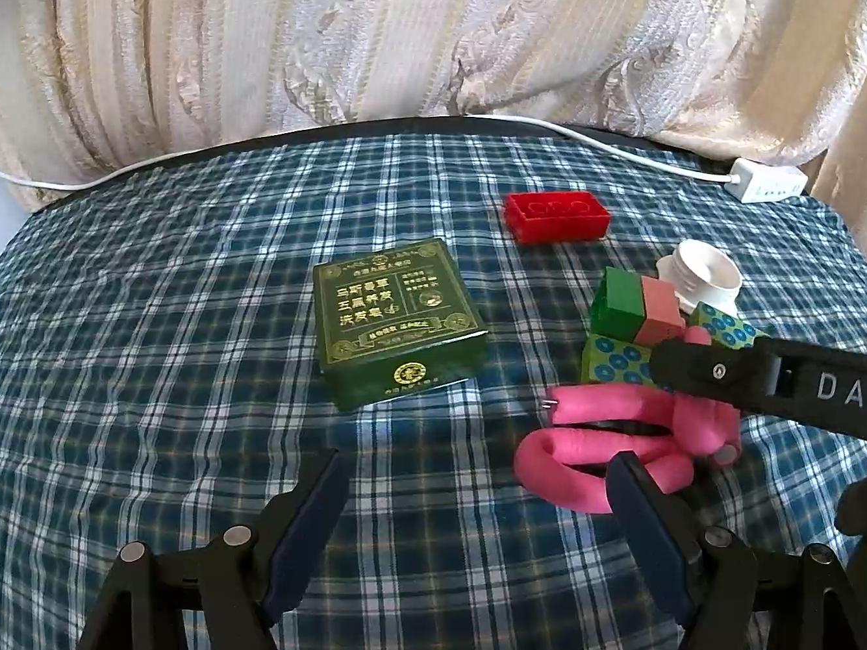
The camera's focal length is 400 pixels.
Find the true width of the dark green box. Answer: Approximately 64 millimetres.
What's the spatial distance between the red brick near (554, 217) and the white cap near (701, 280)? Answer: Approximately 99 millimetres.
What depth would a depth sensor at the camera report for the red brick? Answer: Approximately 235 millimetres.
